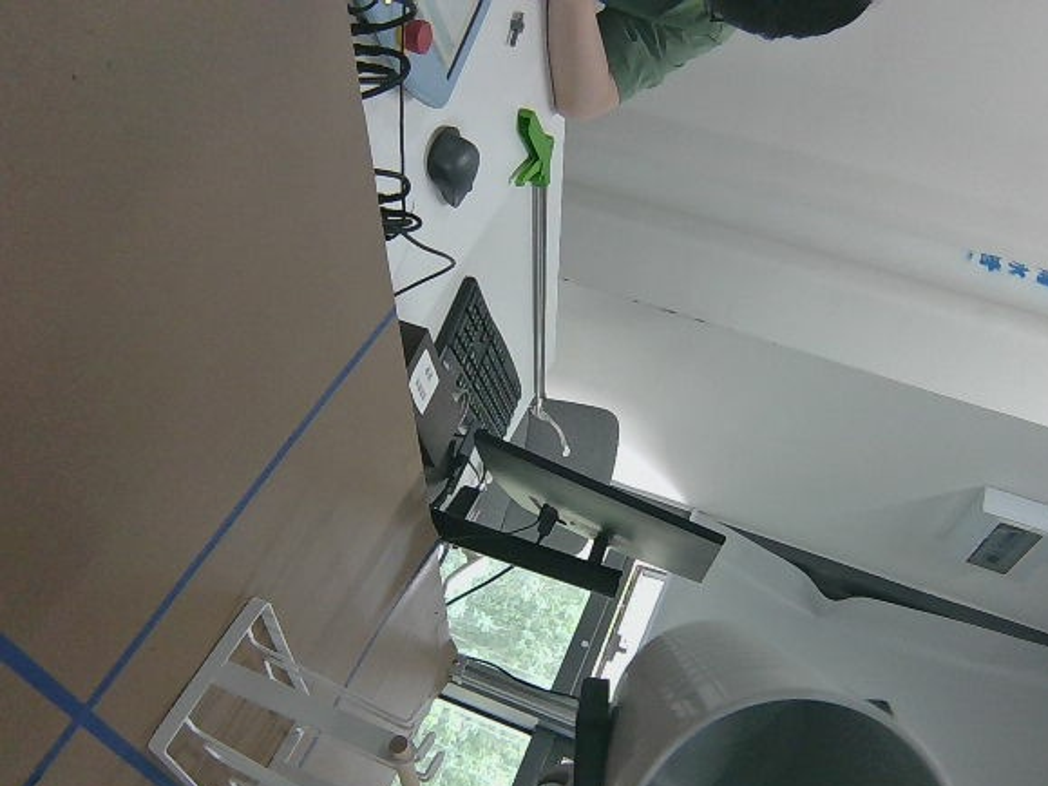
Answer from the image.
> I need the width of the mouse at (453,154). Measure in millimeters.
roughly 70 mm
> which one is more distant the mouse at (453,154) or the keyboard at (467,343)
The farther one is the keyboard.
